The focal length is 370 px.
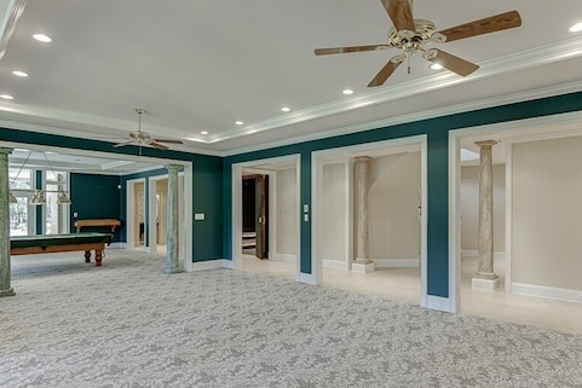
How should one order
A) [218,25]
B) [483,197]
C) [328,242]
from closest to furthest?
[218,25] → [483,197] → [328,242]

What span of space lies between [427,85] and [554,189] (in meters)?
2.94

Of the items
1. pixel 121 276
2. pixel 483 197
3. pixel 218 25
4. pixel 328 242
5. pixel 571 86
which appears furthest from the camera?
pixel 328 242

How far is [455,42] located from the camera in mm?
3149

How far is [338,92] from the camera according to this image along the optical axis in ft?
15.0

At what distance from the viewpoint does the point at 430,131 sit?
488 cm

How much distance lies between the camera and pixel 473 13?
2.71 meters

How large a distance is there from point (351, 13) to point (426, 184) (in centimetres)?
278

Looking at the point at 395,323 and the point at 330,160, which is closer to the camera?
the point at 395,323

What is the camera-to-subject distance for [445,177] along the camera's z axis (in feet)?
15.4

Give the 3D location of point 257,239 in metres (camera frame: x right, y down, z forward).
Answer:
(-0.90, 1.26, 10.13)

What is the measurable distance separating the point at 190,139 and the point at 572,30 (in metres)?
6.01

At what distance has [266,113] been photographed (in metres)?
5.64

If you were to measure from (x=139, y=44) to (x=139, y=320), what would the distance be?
295cm

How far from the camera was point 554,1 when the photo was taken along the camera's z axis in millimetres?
2494

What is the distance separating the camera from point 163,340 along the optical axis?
367 centimetres

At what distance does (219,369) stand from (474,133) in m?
3.83

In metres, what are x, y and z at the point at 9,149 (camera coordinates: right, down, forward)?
(-4.26, -0.66, 6.04)

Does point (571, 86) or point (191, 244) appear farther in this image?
point (191, 244)

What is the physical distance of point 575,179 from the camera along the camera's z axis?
5087 millimetres

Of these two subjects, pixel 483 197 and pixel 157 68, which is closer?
pixel 157 68

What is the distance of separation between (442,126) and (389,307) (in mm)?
2475

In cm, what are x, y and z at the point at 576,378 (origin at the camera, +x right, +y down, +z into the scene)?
(217, 141, 261)
